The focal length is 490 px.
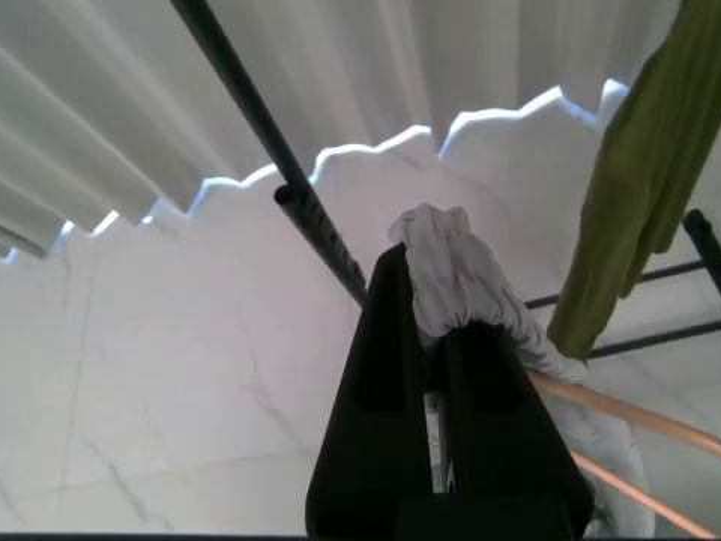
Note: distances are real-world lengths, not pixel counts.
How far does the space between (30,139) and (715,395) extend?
1.676 m

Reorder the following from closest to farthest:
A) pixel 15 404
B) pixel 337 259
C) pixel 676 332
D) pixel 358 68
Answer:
1. pixel 337 259
2. pixel 676 332
3. pixel 358 68
4. pixel 15 404

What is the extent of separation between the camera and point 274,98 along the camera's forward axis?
1.248 m

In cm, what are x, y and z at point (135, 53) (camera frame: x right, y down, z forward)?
(-50.0, -48.5, 109.3)

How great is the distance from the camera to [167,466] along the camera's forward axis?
47.94 inches

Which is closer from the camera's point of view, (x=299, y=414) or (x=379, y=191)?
(x=299, y=414)

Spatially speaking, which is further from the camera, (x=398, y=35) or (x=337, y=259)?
(x=398, y=35)

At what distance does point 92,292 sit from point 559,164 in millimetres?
1431

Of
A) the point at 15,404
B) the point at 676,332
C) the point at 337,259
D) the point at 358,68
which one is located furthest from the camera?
the point at 15,404

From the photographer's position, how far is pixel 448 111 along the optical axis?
1.356 m

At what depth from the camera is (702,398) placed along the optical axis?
3.214ft

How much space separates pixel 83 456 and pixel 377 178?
3.602ft

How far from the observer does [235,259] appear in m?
1.434

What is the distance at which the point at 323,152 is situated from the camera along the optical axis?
4.828 feet

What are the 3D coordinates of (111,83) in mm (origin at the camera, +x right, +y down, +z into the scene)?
(-587, -443, 1161)

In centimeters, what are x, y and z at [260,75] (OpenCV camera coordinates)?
(-24.0, -47.0, 118.0)

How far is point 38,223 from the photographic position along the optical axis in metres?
1.564

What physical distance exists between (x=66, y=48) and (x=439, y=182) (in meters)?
0.937

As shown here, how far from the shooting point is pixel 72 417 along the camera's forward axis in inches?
53.17

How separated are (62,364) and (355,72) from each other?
117.6 centimetres

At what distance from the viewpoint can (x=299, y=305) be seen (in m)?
1.313

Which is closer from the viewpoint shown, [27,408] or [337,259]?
[337,259]

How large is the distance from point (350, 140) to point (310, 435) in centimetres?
83.3
